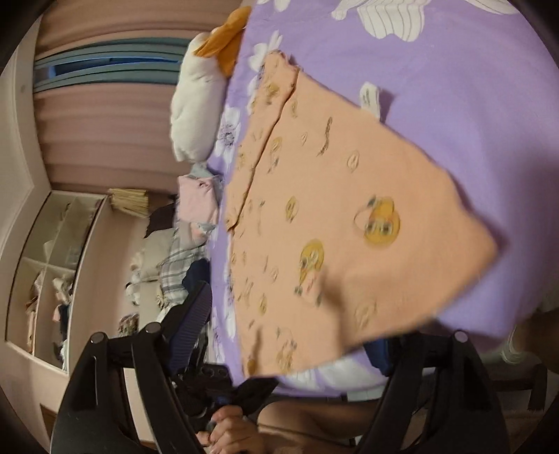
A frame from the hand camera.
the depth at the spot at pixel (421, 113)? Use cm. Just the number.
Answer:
7.6
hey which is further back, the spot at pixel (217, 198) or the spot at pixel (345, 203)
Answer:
spot at pixel (217, 198)
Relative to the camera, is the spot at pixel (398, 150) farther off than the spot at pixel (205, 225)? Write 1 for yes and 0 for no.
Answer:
0
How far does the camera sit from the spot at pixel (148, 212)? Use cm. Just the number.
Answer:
172.3
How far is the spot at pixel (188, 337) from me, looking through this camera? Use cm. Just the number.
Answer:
7.1
